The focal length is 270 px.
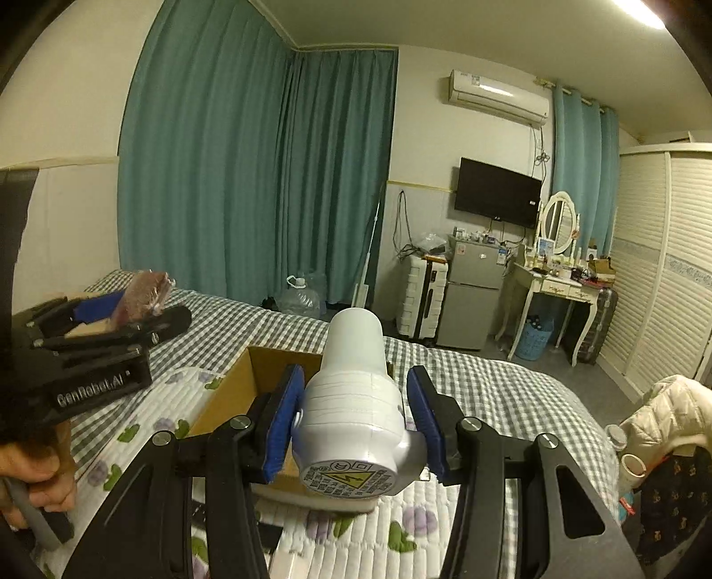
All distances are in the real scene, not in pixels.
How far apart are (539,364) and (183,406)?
2.24m

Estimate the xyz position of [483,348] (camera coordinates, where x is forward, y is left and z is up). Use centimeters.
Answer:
(199.0, -102.3, -39.0)

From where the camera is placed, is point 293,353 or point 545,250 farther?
point 545,250

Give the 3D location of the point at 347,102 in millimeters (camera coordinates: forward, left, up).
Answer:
(1876, 64, 1640)

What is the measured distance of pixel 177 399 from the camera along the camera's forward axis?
373 mm

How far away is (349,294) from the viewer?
2.40m

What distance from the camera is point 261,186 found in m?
1.89

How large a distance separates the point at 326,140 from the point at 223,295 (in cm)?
149.3

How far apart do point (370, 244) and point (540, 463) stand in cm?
222.3

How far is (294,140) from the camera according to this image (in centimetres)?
203.5

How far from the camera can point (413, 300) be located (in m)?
1.85

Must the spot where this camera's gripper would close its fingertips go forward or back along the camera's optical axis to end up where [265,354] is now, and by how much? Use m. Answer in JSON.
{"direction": "forward", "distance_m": 0.255}

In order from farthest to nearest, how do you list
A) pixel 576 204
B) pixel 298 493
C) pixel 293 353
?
pixel 576 204 > pixel 293 353 > pixel 298 493

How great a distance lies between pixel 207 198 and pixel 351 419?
1578 mm

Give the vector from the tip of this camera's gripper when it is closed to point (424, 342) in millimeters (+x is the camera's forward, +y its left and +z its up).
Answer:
(1843, -511, -287)

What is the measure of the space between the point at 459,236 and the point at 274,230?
1.52 meters

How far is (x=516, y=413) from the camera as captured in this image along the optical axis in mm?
393

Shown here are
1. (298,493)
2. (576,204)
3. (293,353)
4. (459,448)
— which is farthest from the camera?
(576,204)

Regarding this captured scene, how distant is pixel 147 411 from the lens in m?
0.32

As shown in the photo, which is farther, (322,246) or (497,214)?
(322,246)

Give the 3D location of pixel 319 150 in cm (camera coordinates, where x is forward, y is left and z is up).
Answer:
(207.0, 29.7, 124.8)

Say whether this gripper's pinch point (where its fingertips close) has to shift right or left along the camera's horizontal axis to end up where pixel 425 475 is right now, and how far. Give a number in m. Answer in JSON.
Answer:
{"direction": "right", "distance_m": 0.095}

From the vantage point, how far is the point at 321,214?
222.5 cm

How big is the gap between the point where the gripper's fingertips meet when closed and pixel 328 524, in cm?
26.8

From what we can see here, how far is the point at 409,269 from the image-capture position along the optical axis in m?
1.83

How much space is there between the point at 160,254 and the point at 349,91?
1.93 meters

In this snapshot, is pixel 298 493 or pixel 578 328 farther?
pixel 578 328
